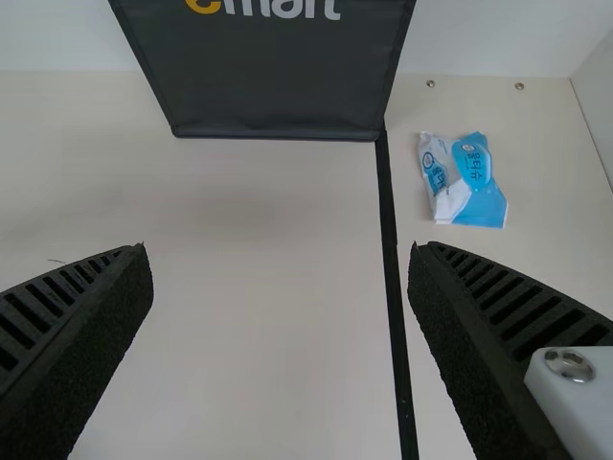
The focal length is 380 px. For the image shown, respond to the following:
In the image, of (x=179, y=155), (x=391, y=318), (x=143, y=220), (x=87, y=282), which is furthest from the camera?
(x=179, y=155)

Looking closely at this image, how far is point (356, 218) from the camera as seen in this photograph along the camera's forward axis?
48.7 centimetres

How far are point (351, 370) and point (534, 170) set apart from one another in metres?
0.377

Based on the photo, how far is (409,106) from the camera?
0.570m

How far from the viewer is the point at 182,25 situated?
1.263 feet

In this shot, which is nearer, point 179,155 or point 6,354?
point 6,354

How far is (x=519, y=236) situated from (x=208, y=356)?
16.05 inches

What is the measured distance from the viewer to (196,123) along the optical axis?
0.522 meters

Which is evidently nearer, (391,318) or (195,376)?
(195,376)

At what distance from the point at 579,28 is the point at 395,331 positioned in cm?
50.1

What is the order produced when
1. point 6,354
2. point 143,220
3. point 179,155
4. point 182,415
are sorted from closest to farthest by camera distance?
point 6,354
point 182,415
point 143,220
point 179,155

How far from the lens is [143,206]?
49.2 cm

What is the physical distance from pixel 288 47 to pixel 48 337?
1.315 feet

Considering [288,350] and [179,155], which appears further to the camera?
[179,155]

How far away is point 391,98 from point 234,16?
11.27 inches

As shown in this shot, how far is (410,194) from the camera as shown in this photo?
503 millimetres

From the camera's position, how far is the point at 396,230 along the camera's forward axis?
0.481 meters

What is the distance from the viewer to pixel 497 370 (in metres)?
0.066

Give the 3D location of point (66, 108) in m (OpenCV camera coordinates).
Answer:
(-0.364, -0.182, 0.562)

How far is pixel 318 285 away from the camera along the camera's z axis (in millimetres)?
449

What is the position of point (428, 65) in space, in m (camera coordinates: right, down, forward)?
(0.191, -0.258, 0.590)

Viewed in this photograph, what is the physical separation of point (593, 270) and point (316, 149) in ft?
1.264

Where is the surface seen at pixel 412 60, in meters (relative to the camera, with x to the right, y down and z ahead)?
(0.163, -0.262, 0.582)
